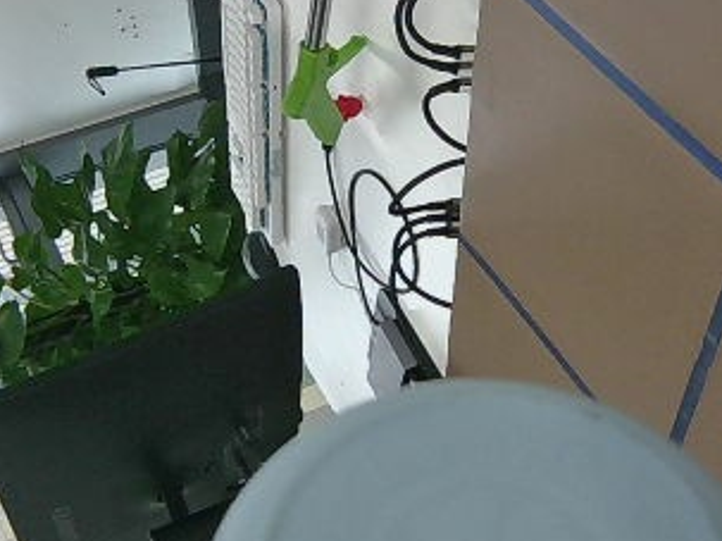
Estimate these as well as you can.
### What is the distance between the camera and pixel column 413, row 408?
a. 25.2 centimetres
b. 13.3 centimetres
b

### How far does pixel column 344, row 63 lie from the point of view of this shot?
a. 24.6 centimetres
b. 12.1 centimetres
c. 102.0 centimetres
d. 50.1 centimetres
c

### Measured from the camera, is pixel column 577, row 241 farther than pixel column 287, row 456?
a. No
b. Yes
b

### What's the depth of pixel column 25, row 537 in this frame?
a. 111.2 centimetres
b. 64.0 centimetres
a

